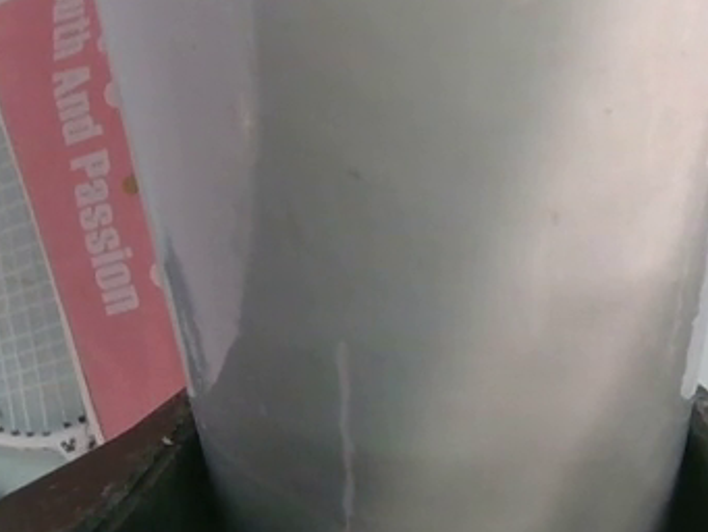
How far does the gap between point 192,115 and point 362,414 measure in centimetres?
3.2

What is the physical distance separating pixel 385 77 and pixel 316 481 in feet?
0.150

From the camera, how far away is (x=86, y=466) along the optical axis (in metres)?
0.102

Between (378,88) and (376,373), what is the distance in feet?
0.091

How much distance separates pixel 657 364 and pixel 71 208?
0.338 meters

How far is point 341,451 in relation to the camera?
90mm

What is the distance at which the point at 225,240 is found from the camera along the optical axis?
0.269 ft

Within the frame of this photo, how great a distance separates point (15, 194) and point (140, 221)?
9.5 cm

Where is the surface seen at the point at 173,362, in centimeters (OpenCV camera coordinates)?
(-7.3, 4.0, 37.7)

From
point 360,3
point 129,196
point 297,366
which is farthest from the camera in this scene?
point 129,196

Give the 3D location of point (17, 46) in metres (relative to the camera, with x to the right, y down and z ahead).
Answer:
(-0.146, -0.096, 0.410)

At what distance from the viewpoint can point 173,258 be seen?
0.091 meters

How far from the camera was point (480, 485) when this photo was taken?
8.9 centimetres

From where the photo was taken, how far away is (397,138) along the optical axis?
69mm

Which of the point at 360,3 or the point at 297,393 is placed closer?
the point at 360,3

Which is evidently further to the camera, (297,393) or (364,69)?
(297,393)

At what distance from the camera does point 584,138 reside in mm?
69

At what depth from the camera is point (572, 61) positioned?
0.065 metres

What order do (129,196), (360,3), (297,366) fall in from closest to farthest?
(360,3)
(297,366)
(129,196)

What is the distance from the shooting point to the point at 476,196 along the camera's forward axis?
71 millimetres

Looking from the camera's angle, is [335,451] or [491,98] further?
[335,451]

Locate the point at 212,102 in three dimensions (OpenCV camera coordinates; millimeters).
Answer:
(-11, -13, 74)
